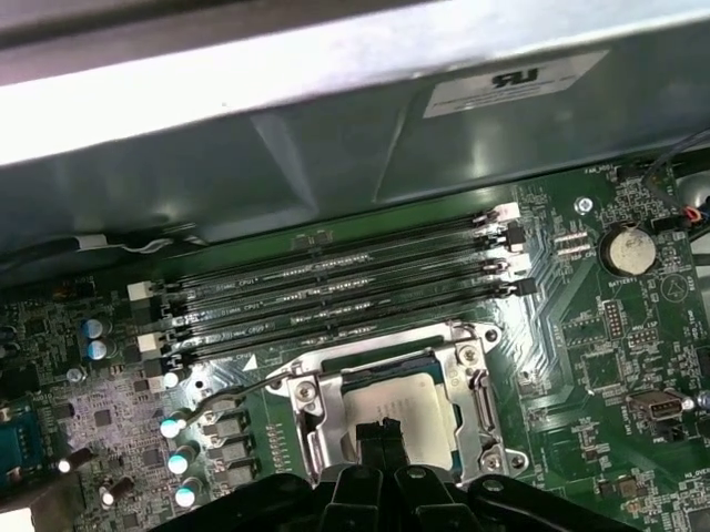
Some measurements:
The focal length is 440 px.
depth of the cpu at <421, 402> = 18.0 cm
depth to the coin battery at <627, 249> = 18.5 cm
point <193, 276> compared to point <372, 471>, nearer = point <372, 471>
